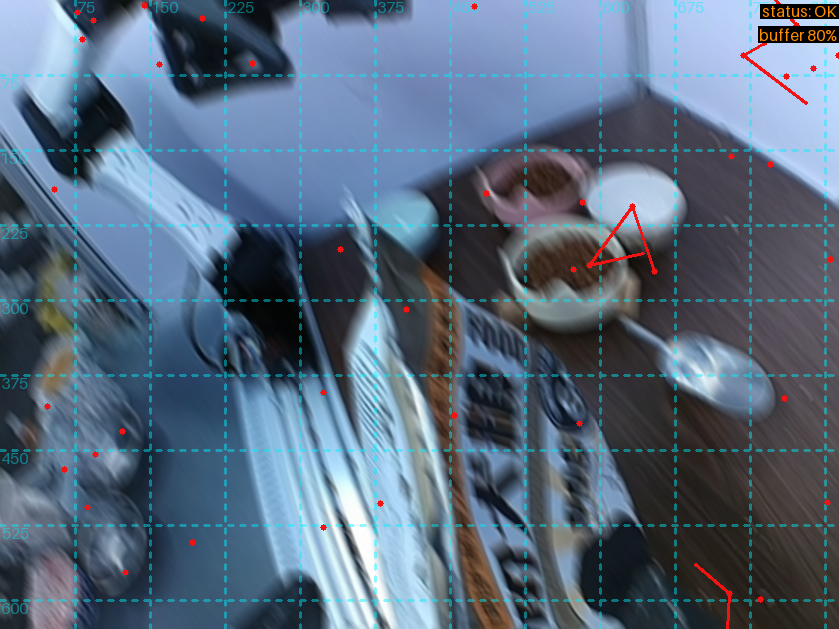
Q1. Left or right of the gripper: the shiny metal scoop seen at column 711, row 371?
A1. right

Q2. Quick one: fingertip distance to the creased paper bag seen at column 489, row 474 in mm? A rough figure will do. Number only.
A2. 133

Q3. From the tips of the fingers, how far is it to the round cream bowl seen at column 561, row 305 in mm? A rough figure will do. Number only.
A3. 404

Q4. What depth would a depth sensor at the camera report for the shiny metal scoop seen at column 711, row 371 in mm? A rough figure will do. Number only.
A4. 414

